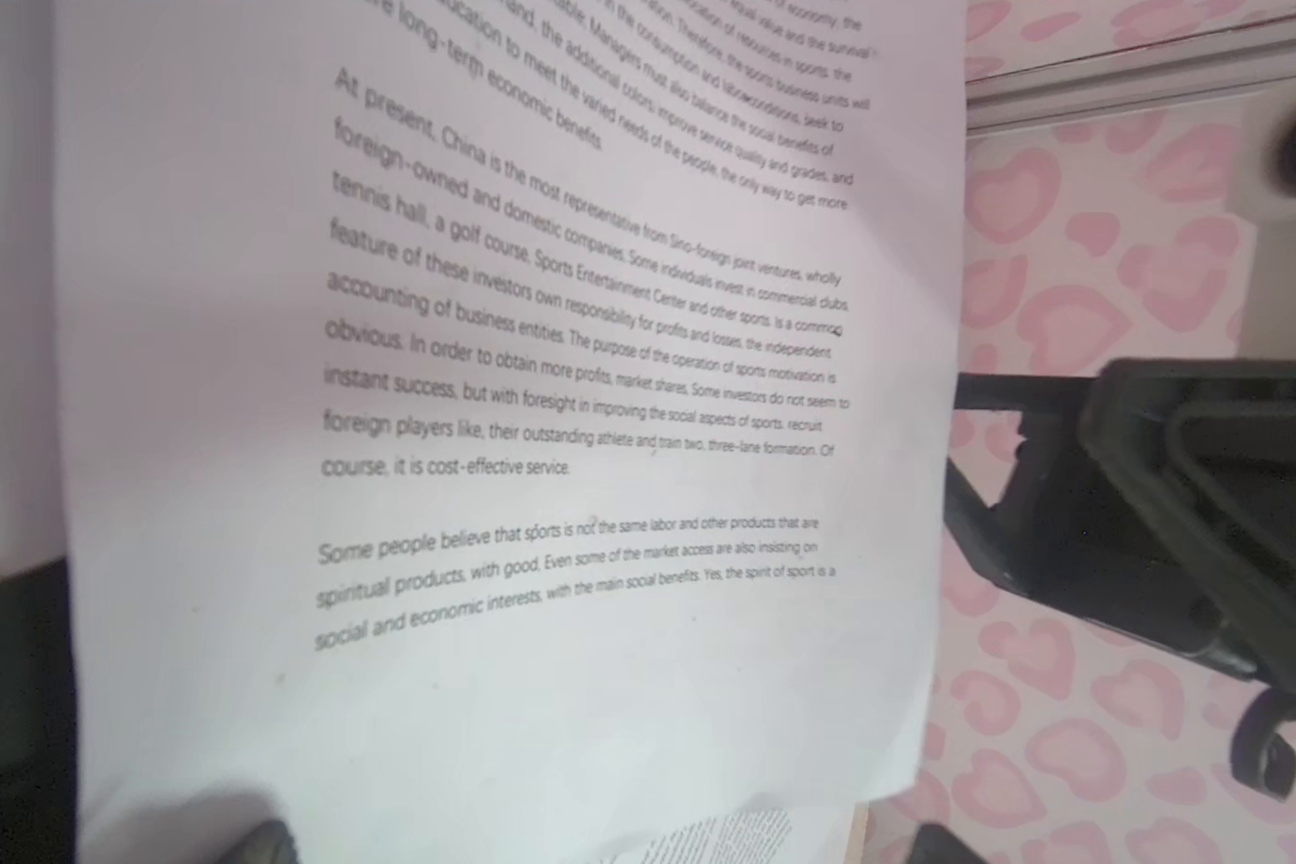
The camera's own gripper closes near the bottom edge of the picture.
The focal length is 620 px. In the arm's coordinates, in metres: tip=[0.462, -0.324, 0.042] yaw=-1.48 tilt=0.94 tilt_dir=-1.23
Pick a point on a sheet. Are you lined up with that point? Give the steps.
Sheet: at (514, 229)
Where the gripper would land if lowered straight down: (441, 772)
Gap right in the picture: about 0.025 m
Gap up in the picture: about 0.088 m
Picture right, in the arm's axes = (cos(yaw), sin(yaw)) = (cos(-1.48), sin(-1.48)) = (0.091, -0.996)
Picture up, in the arm's axes = (-sin(yaw), cos(yaw)) = (0.996, 0.091)
Move = gap right * picture right + gap up * picture up = 0.025 * (0.091, -0.996) + 0.088 * (0.996, 0.091) = (0.090, -0.017) m
Target = tip + move = (0.462, -0.324) + (0.090, -0.017) = (0.552, -0.341) m
Length of the move = sqrt(0.090^2 + (-0.017)^2) = 0.092 m
Lined up (within 0.02 m)? 0.092 >= 0.02, so no
